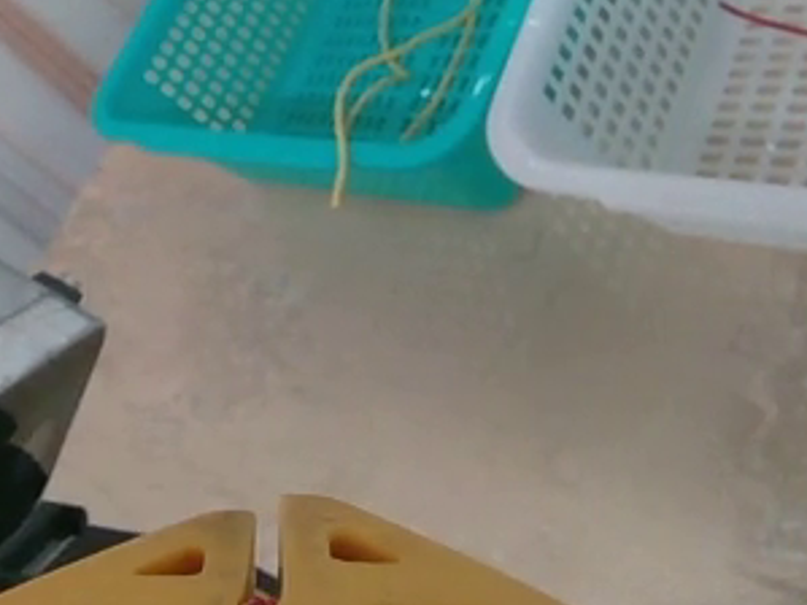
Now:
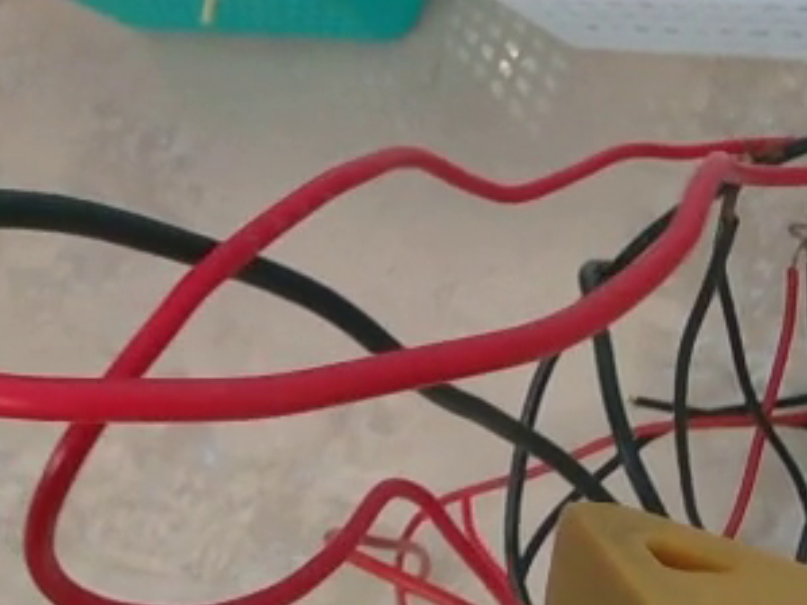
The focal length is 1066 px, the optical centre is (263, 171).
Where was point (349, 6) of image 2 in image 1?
[459, 184]
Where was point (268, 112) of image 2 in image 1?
[376, 269]
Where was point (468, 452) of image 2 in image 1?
out of view
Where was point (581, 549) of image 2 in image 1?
on the gripper
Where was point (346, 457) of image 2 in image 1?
out of view
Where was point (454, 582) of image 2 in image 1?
out of view
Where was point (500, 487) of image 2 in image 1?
out of view
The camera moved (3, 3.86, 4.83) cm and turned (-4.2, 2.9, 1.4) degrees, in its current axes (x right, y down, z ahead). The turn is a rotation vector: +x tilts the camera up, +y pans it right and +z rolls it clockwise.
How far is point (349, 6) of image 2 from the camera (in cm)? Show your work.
In image 1: (459, 184)
Lens distortion: small
Without the rotation = (459, 184) rotated by (4.2, -2.9, -1.4) degrees = (403, 102)
Parallax in y = 102 − 6 = 96 px
Pixels from centre = 102 − 171 = -69 px
Depth = (focal length × move down − pixels from centre × move ahead) ÷ parallax = (1066 × 3.86 − (-69) × 4.83) ÷ 96 = (4114.76 − (-333.27)) ÷ 96 = 4448.03 ÷ 96 = 46.3 cm
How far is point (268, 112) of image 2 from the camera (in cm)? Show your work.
In image 1: (376, 269)
Lens distortion: small
Without the rotation = (376, 269) rotated by (4.2, -2.9, -1.4) degrees = (323, 188)
Parallax in y = 188 − 112 = 76 px
Pixels from centre = 188 − 171 = 17 px
Depth = (focal length × move down − pixels from centre × move ahead) ÷ parallax = (1066 × 3.86 − 17 × 4.83) ÷ 76 = (4114.76 − 82.11) ÷ 76 = 4032.65 ÷ 76 = 53.1 cm
